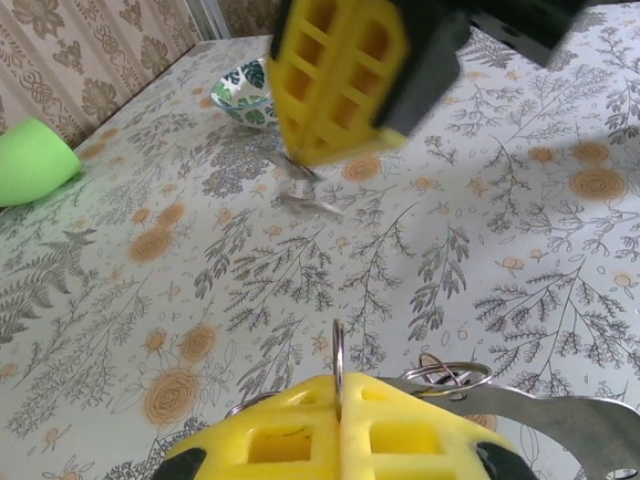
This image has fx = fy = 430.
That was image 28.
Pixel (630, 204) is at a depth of 31.3 cm.
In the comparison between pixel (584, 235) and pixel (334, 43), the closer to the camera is pixel (334, 43).
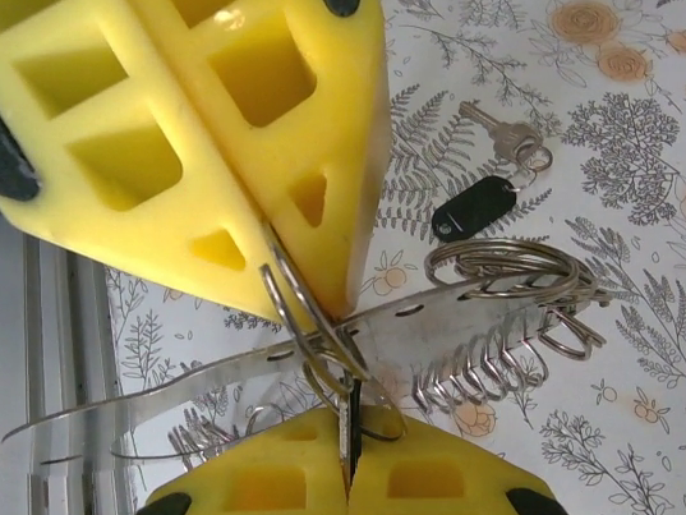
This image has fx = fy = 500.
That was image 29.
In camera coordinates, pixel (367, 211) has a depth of 6.7 cm.
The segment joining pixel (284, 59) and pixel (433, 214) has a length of 20.3 cm.
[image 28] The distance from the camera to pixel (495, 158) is 38.5 cm.
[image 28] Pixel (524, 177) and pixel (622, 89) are 16.0 cm apart.
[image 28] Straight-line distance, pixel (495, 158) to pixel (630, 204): 11.3 cm.
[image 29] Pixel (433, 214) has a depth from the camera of 25.6 cm.
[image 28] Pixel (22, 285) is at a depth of 43.5 cm.
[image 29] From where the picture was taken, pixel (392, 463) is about 7.2 cm away.
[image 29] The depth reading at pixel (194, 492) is 6.4 cm.
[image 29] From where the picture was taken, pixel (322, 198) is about 6.2 cm away.
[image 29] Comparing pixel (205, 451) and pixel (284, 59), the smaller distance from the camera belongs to pixel (284, 59).
